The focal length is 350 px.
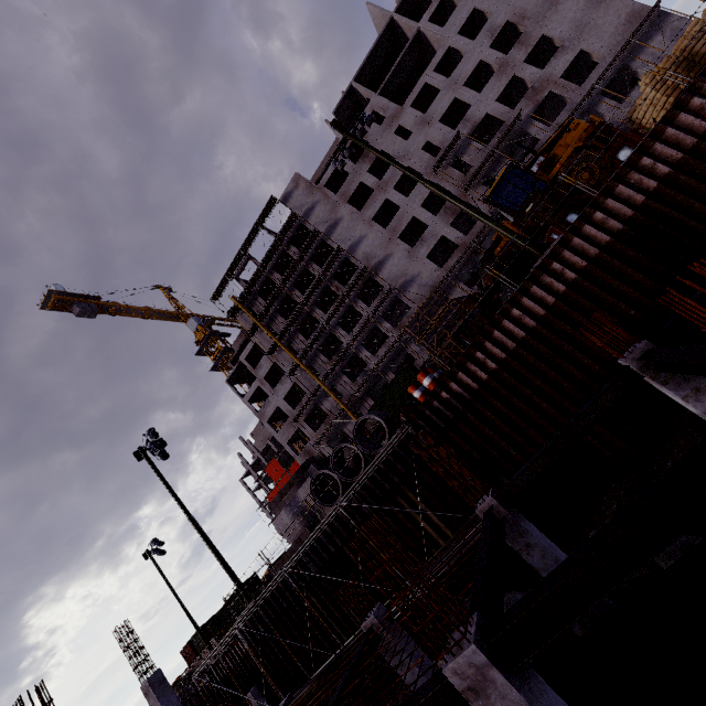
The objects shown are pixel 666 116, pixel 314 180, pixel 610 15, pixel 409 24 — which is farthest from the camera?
pixel 314 180

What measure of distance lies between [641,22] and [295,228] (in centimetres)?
3688

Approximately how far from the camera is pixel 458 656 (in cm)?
438

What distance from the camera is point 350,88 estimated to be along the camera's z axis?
42250 millimetres

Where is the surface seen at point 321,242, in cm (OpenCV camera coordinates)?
(-386, -1360, 4331)

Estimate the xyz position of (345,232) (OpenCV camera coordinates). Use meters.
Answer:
(-0.85, -14.32, 41.84)

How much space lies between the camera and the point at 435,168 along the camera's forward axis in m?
35.9

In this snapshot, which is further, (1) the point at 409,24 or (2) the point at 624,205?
(1) the point at 409,24

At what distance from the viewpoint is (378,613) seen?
33.7 ft

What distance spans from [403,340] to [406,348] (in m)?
0.93

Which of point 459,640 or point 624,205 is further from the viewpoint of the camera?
point 624,205

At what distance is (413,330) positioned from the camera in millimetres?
15227

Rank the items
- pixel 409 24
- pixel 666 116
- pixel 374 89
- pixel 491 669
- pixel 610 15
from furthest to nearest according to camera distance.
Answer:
pixel 374 89 > pixel 409 24 > pixel 610 15 > pixel 666 116 > pixel 491 669

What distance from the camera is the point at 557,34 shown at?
33.3 meters

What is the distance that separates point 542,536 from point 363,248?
119 feet

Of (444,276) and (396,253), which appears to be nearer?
(444,276)

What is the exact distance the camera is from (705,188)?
10.7m

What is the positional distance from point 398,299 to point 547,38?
28981 millimetres

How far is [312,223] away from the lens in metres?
43.7

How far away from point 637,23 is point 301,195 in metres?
35.2

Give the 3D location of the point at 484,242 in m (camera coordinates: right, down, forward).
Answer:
(14.20, -11.94, 38.03)

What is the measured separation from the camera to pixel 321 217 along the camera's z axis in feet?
142

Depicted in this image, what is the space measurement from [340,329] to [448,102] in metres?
26.8
